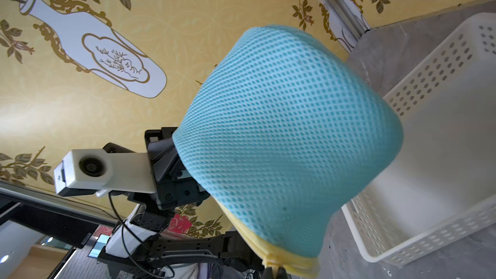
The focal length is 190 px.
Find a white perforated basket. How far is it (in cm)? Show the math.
Location: (462, 177)
Opposite edges: (442, 42), (442, 246)
Span in pixels = 246 − 42 = 204 px
Real span ≈ 32.4 cm
Distance = focal length × real span / span in pixels = 190 × 32.4 / 204 = 30.2 cm
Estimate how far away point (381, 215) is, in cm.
38.5
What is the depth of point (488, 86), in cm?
33.7
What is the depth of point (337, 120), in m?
0.099
